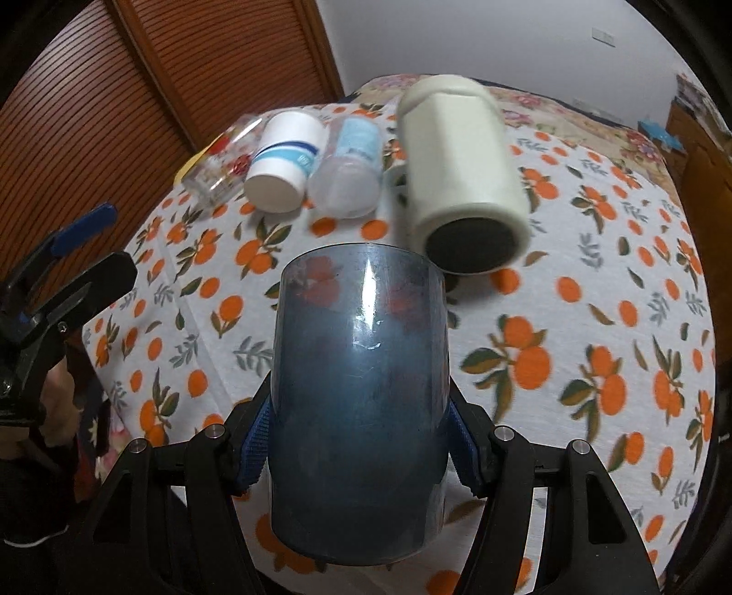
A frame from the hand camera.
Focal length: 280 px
From the viewpoint of this photo, the point at (535, 422) is 12.2 cm away.
Along the camera's viewing axis, the point at (257, 423) is 8.1 cm out.
The nearer to the camera, of the point at (358, 191) and the point at (468, 169), is the point at (468, 169).
In this image, the depth of the point at (485, 249) is roughly 14.2 cm.
The depth of the point at (461, 107) is 14.0 cm.
The point at (422, 114) has a depth from the camera of 15.2 cm.
